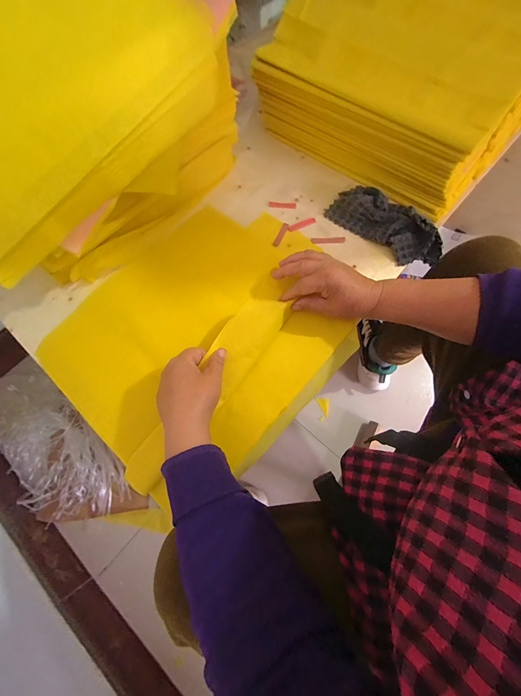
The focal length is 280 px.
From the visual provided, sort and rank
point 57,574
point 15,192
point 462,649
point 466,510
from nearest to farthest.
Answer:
point 462,649 → point 466,510 → point 15,192 → point 57,574

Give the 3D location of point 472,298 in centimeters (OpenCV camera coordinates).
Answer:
(22.7, -5.2, 30.7)

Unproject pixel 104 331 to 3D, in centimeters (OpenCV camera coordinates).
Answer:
(-22.1, -2.2, 38.9)

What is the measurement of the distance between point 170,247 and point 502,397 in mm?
519

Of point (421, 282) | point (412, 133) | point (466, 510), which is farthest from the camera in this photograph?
point (412, 133)

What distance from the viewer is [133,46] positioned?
0.299 meters

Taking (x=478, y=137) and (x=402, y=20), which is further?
(x=402, y=20)

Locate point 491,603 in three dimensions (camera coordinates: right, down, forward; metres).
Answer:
(0.124, 0.137, 0.151)

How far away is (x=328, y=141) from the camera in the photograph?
49.6 centimetres

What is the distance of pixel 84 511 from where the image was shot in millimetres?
701

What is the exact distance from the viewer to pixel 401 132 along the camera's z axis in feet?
1.306

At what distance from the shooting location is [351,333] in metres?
0.398

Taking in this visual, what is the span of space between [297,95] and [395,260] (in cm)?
30.7

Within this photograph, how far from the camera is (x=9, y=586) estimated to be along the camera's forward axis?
49.7cm

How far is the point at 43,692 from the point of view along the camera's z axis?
40.9 centimetres

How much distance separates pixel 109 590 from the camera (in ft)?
2.099

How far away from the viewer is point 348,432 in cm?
76.2

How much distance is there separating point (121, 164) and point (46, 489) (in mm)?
790

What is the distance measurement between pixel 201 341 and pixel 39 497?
26.55 inches

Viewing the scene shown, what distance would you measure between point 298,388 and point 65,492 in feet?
2.304

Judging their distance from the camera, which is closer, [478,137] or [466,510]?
[466,510]

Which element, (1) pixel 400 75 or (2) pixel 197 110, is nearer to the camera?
(2) pixel 197 110

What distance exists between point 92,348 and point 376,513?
39.9cm
